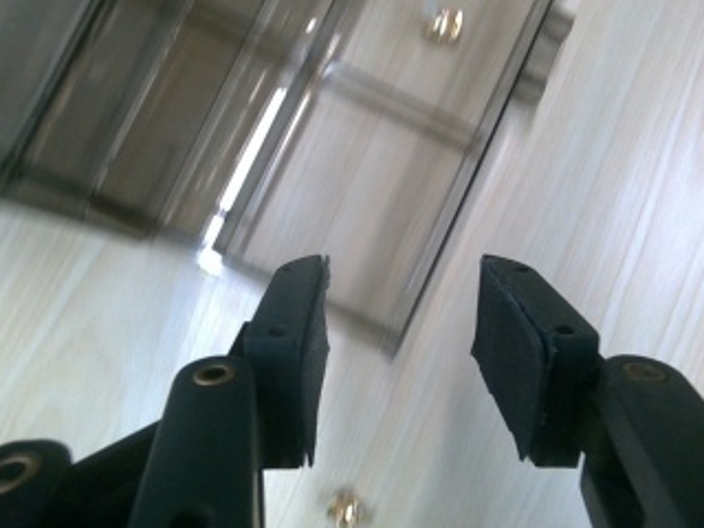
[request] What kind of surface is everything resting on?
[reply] It is a pale surface with a light wood grain.
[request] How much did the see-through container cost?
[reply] I can't tell its price from the photo.
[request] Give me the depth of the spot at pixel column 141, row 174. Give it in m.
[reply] The spot at pixel column 141, row 174 has a depth from the camera of 0.170 m.
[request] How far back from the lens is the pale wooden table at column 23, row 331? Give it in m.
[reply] The range from the camera to the pale wooden table at column 23, row 331 is 0.167 m.
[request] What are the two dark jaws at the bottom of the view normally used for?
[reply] They are normally used for gripping and picking up objects.
